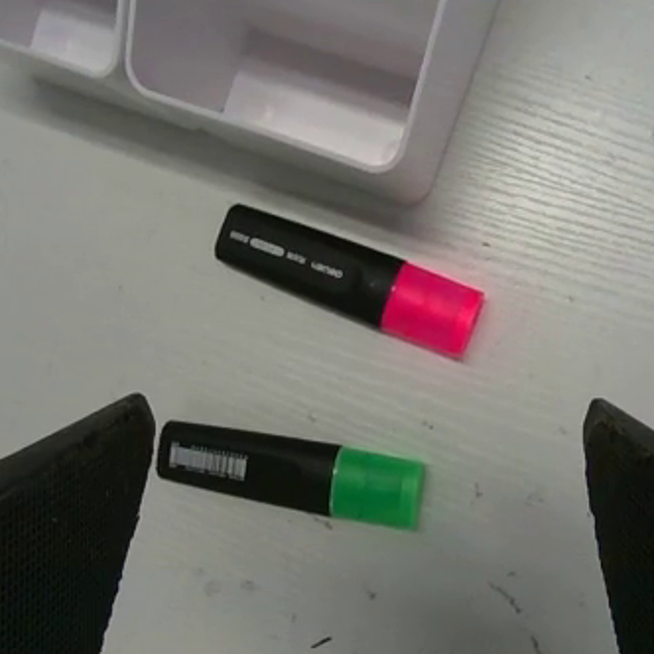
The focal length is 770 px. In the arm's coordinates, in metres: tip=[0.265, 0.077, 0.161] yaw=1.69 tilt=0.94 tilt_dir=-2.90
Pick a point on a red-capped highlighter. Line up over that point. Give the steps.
Red-capped highlighter: at (361, 282)
Where the gripper would land: (446, 388)
Offset right in the image: about -0.029 m
Offset up in the image: about 0.040 m
Image right, in the arm's axes = (cos(yaw), sin(yaw)) = (cos(1.69), sin(1.69)) = (-0.119, 0.993)
Image up, in the arm's axes = (-sin(yaw), cos(yaw)) = (-0.993, -0.119)
Move = offset right * image right + offset up * image up = -0.029 * (-0.119, 0.993) + 0.040 * (-0.993, -0.119) = (-0.036, -0.034) m
New position = tip + move = (0.265, 0.077) + (-0.036, -0.034) = (0.229, 0.043) m
Distance to move = sqrt((-0.036)^2 + (-0.034)^2) = 0.050 m
Lined up before the move (within 0.02 m)? 0.050 >= 0.02, so no
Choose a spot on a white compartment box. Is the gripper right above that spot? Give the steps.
White compartment box: at (290, 0)
Where the gripper would land: (446, 388)
Offset right in the image: about -0.046 m
Offset up in the image: about 0.129 m
Image right, in the arm's axes = (cos(yaw), sin(yaw)) = (cos(1.69), sin(1.69)) = (-0.119, 0.993)
Image up, in the arm's axes = (-sin(yaw), cos(yaw)) = (-0.993, -0.119)
Move = offset right * image right + offset up * image up = -0.046 * (-0.119, 0.993) + 0.129 * (-0.993, -0.119) = (-0.123, -0.061) m
New position = tip + move = (0.265, 0.077) + (-0.123, -0.061) = (0.142, 0.016) m
Distance to move = sqrt((-0.123)^2 + (-0.061)^2) = 0.137 m
Lined up (within 0.02 m)? 0.137 >= 0.02, so no
